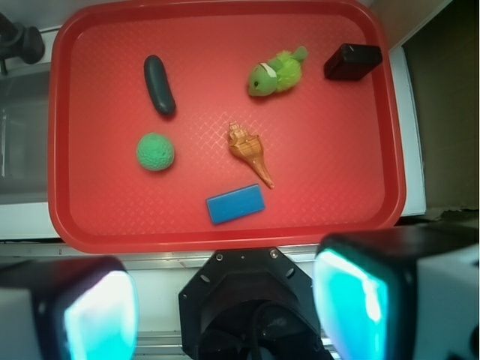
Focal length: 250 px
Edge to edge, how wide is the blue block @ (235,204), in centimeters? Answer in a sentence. The span of the blue block @ (235,204) from edge to edge is 3.0 centimeters.
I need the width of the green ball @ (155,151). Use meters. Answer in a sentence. The green ball @ (155,151) is roughly 0.038 meters across.
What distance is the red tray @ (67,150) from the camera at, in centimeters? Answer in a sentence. Measured from the camera, the red tray @ (67,150) is 28.4 centimeters away.
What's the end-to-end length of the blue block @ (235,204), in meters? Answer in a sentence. A ruler laid along the blue block @ (235,204) would read about 0.062 meters.
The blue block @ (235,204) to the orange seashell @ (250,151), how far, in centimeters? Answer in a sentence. The vector from the blue block @ (235,204) to the orange seashell @ (250,151) has a length of 6.0 centimeters.
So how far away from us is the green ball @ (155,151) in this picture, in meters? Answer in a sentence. Measured from the camera, the green ball @ (155,151) is 0.254 meters away.
